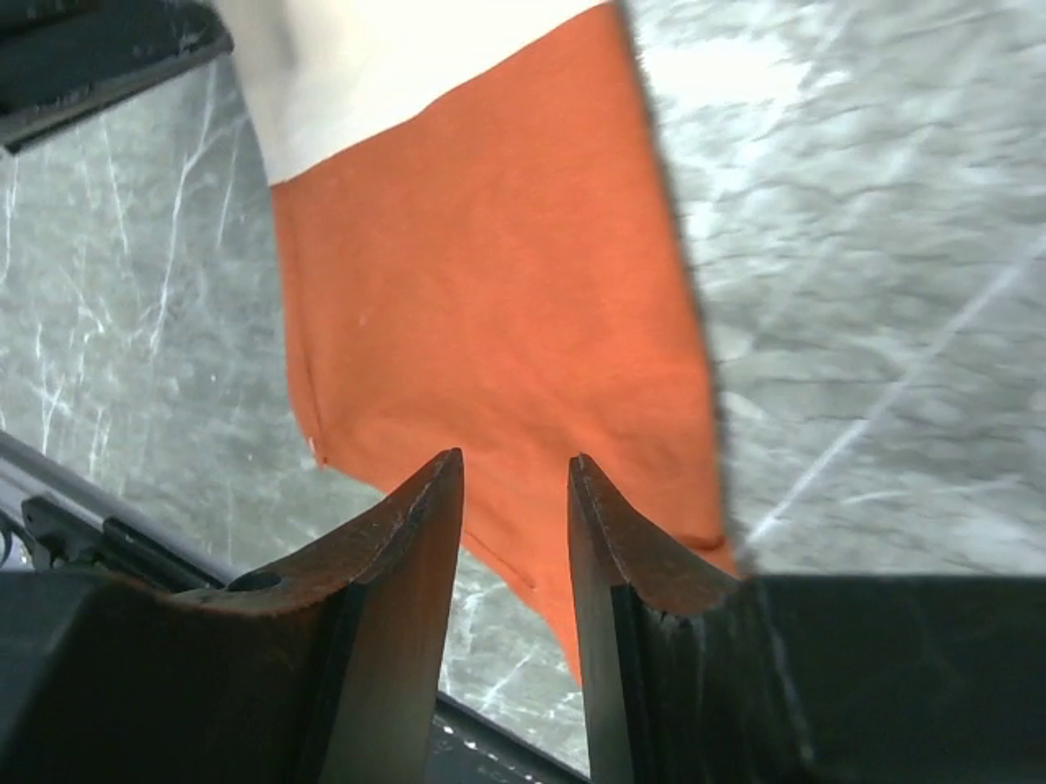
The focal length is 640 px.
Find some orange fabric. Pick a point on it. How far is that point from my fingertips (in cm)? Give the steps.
Where the fingertips would meet: at (512, 468), depth ≈ 14.9 cm
Orange fabric: at (487, 293), depth ≈ 23.4 cm
Forward = object depth − fingertip depth = 23.4 − 14.9 = 8.5 cm
Right of the fingertips ≈ -1.2 cm
Down from the fingertips ≈ -5.3 cm
Total distance = √(forward² + right² + down²) = √(8.5² + (-1.2)² + (-5.3)²) = 10.1 cm
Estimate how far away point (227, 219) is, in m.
0.289
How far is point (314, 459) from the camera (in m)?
0.308
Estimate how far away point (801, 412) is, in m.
0.196
